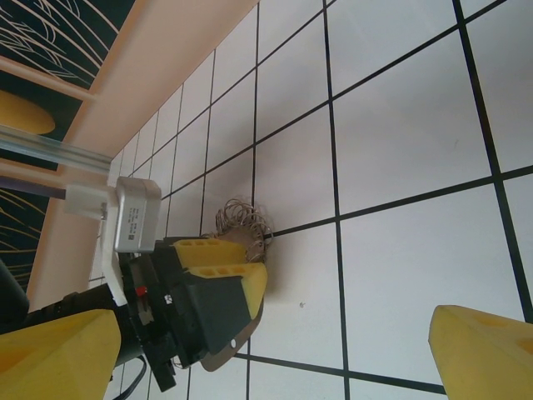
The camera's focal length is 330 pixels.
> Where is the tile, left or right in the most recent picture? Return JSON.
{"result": "right"}
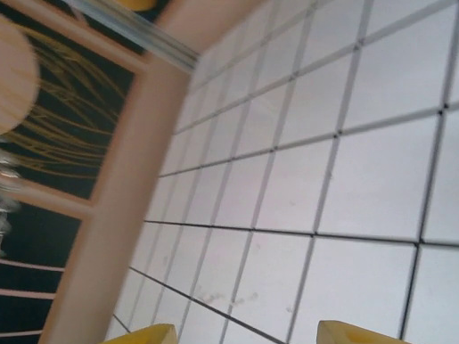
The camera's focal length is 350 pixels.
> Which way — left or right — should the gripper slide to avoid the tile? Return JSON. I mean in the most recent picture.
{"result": "left"}
